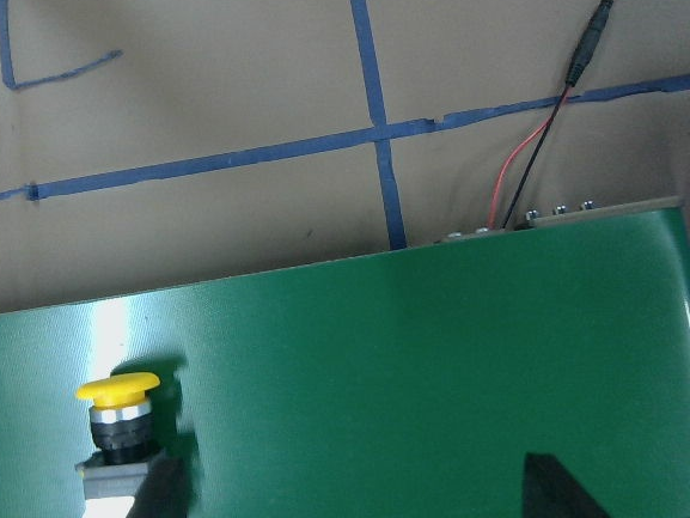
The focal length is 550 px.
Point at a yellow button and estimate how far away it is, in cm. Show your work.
Pixel: (120, 391)
Edge pixels: (80, 399), (160, 383)
Span in pixels = √((160 - 80)² + (399 - 383)²) = 82 px
True span ≈ 3.9 cm
Distance from the camera = focal length · true span / span in pixels = 550 · 3.9 / 82 = 26.2 cm
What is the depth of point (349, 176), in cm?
35.9
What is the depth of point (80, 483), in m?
0.284
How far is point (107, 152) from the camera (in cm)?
37.1
